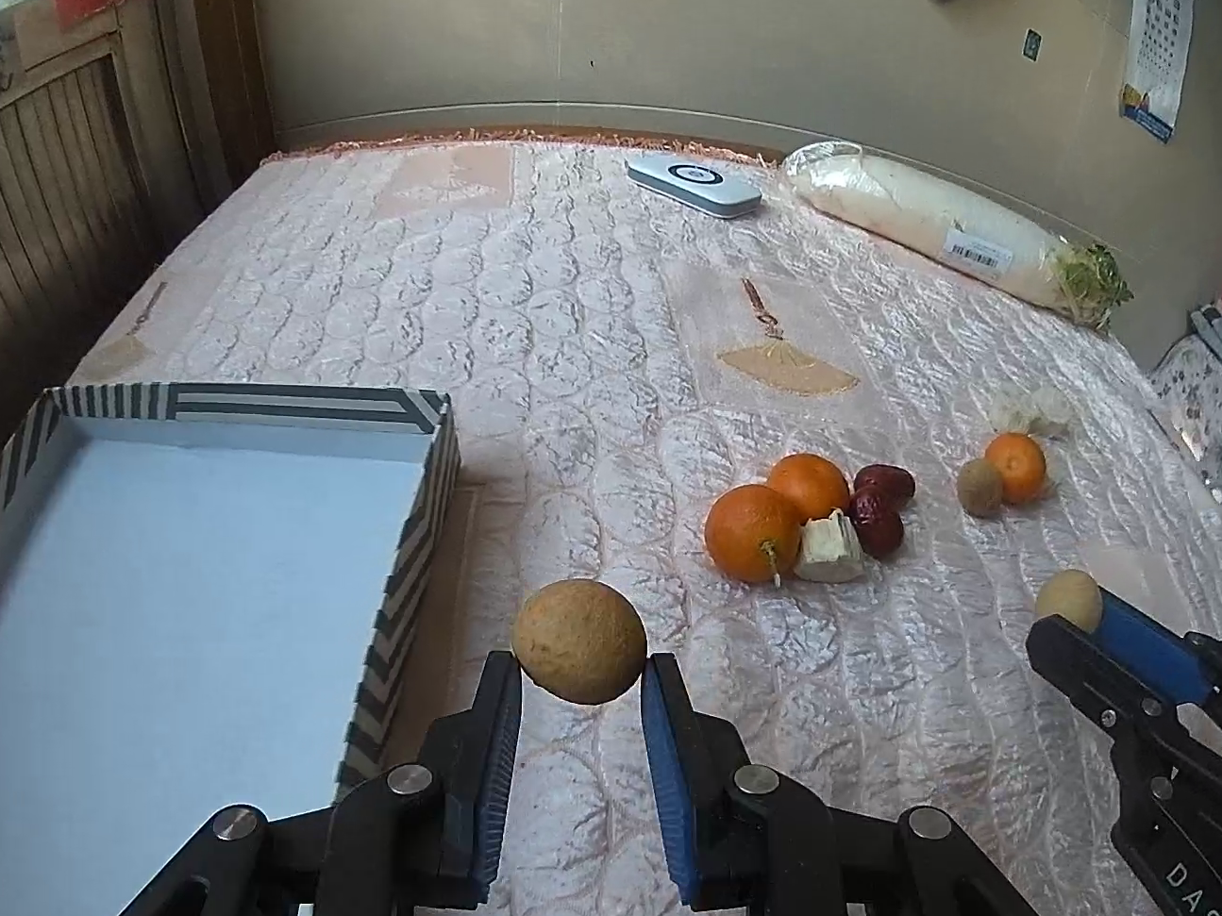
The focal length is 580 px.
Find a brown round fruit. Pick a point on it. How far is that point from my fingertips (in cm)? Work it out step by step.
Where the fingertips would meet: at (575, 686), depth ≈ 13.1 cm
Brown round fruit: at (577, 635), depth ≈ 11.5 cm
Ahead = object depth - fingertip depth = 11.5 - 13.1 = -1.6 cm
Right of the fingertips ≈ 0.0 cm
Down from the fingertips ≈ -1.5 cm
Straight-line distance = √(ahead² + right² + down²) = √((-1.6)² + 0.0² + (-1.5)²) = 2.2 cm
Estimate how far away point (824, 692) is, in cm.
17.7
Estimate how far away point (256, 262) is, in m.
0.315
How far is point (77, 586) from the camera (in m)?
0.176
